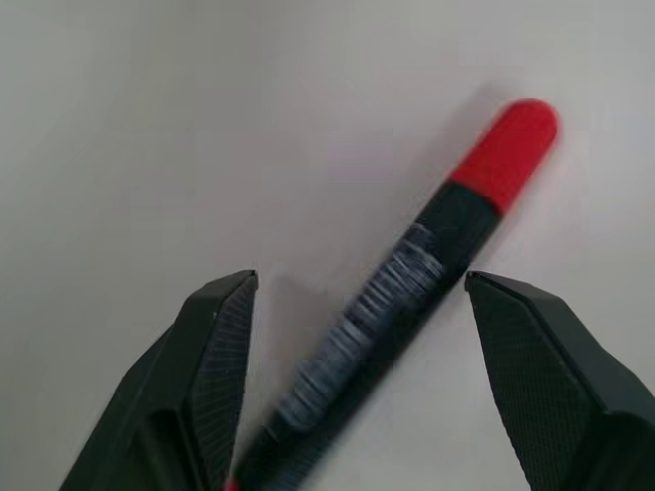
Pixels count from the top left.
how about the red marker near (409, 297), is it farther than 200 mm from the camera no
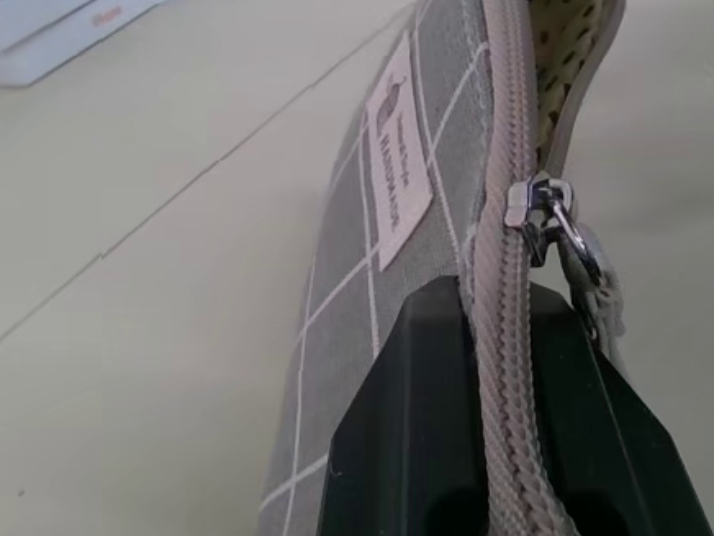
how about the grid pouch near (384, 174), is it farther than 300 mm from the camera no
